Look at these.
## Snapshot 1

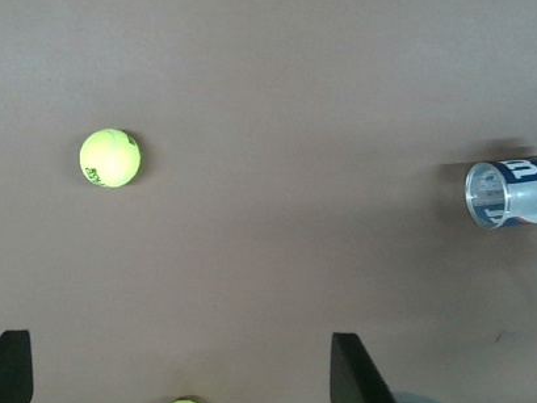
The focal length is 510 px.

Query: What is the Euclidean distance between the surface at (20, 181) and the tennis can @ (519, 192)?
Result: 55.8 cm
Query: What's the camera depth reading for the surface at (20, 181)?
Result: 59.9 cm
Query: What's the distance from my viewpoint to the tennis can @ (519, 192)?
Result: 53.5 cm
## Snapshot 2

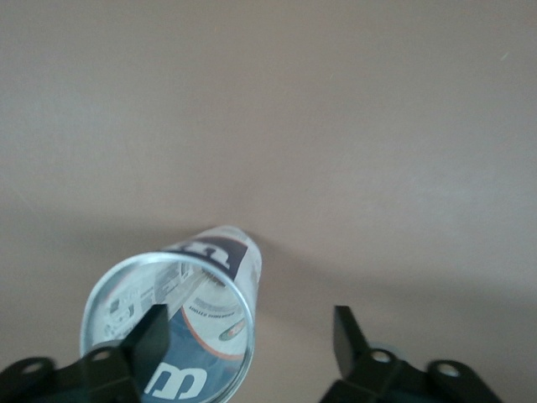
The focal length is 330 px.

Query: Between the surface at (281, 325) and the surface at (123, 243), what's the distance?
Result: 19.1 cm
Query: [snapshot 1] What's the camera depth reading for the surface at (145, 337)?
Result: 65.9 cm
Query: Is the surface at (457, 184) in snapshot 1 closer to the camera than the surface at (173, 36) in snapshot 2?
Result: No
